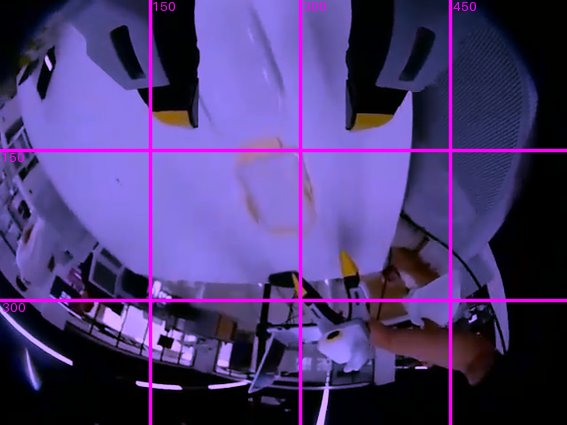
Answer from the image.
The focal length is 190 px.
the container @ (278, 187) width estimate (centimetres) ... 12
